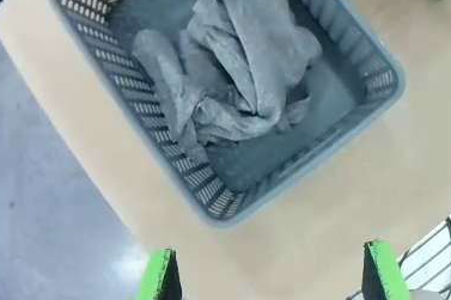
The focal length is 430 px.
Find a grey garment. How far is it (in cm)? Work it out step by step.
Location: (230, 87)
Edges: (158, 97), (305, 29)
Apparent size = √((305 - 158)² + (97 - 29)²) = 162 px
Actual size ≈ 18.2 cm
Depth = focal length × actual size / apparent size = 430 × 18.2 / 162 = 48.3 cm
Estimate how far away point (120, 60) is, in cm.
46.1
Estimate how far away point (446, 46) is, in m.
0.482
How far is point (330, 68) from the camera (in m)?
0.489
